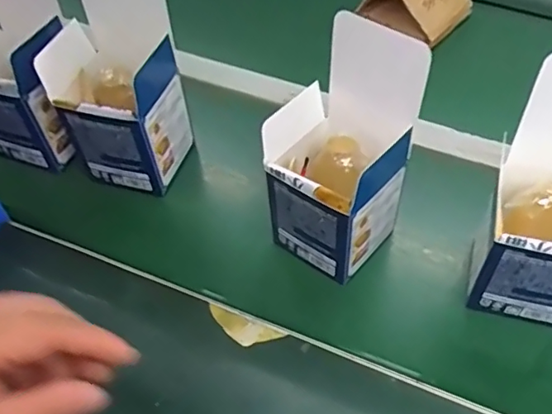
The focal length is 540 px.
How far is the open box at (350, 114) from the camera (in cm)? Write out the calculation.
Edge pixels: (364, 18), (307, 264)
True span ≈ 20.5 cm
Apparent span = √((364 − 307)² + (264 − 18)²) = 253 px
Distance = focal length × true span / apparent span = 540 × 20.5 / 253 = 43.8 cm
